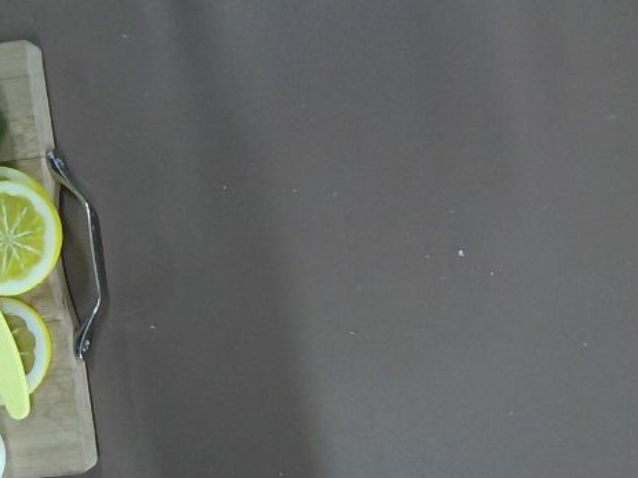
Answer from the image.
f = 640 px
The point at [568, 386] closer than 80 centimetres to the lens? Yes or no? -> Yes
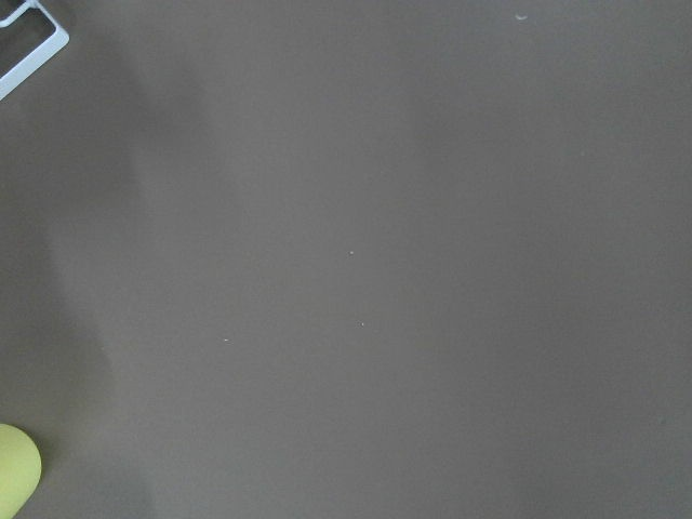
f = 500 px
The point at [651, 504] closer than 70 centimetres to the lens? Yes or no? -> Yes
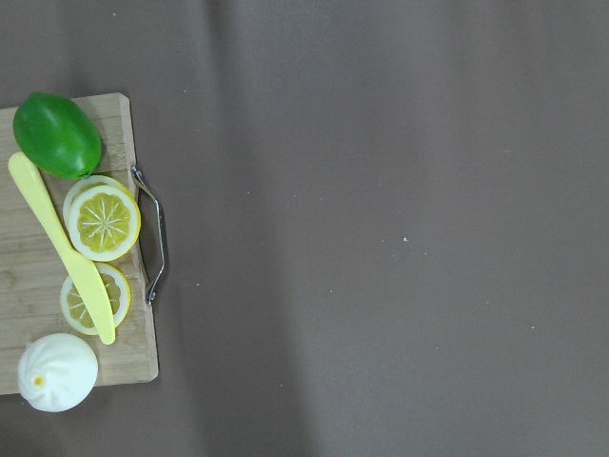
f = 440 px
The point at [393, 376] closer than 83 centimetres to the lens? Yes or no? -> Yes
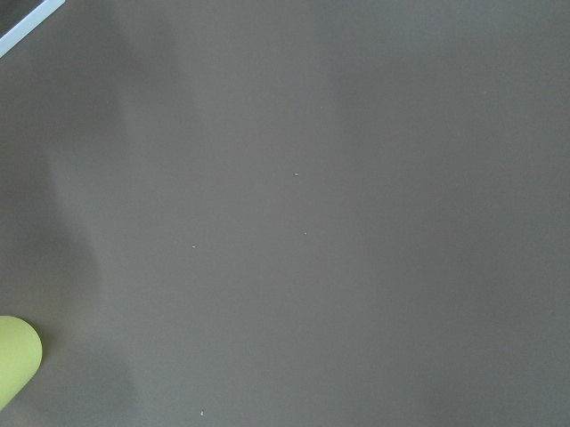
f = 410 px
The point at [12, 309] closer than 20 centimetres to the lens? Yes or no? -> No
